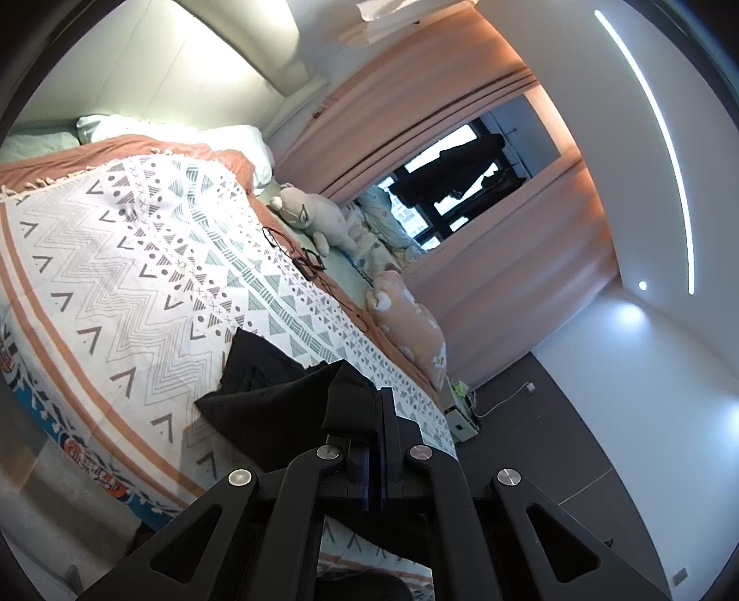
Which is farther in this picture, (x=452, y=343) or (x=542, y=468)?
(x=452, y=343)

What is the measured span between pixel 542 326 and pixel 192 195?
2.55 meters

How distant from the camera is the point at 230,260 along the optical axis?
0.70m

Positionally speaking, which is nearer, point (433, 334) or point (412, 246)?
point (433, 334)

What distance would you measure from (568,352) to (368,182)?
6.914ft

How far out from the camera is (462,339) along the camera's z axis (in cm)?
216.8

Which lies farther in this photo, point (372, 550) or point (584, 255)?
point (584, 255)

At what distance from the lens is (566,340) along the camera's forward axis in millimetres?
2118

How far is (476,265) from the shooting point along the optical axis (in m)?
1.92

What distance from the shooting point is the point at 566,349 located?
2053 mm

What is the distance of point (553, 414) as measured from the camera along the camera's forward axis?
1.73 m

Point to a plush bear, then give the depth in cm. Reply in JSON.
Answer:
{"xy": [314, 213], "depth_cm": 133.8}

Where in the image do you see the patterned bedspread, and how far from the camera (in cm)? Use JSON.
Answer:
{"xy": [139, 259], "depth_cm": 39.7}

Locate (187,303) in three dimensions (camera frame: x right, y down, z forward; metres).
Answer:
(-0.341, -0.032, 0.451)

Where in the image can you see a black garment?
(273, 393)

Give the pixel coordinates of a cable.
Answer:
(301, 263)

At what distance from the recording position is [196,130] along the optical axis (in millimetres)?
742

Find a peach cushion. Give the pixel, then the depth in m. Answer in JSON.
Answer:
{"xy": [411, 324], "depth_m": 1.496}

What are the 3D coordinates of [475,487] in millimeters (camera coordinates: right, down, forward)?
(30, 48, 68)

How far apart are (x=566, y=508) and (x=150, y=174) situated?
236.9 cm

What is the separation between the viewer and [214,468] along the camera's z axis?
323 mm

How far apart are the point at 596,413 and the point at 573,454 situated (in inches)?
13.92
